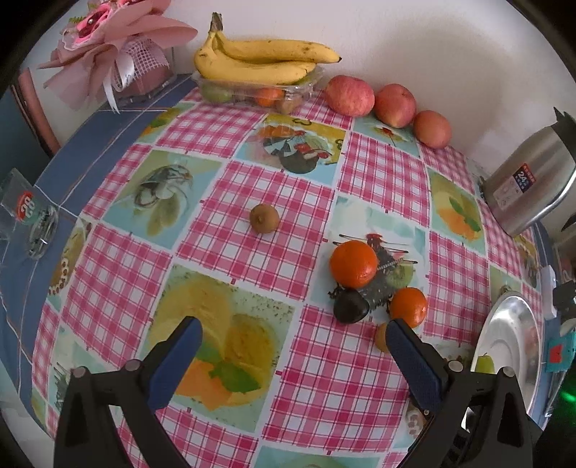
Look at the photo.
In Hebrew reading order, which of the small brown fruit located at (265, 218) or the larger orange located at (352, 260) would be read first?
the larger orange

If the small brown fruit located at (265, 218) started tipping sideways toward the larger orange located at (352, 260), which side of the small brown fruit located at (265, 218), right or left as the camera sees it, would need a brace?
right

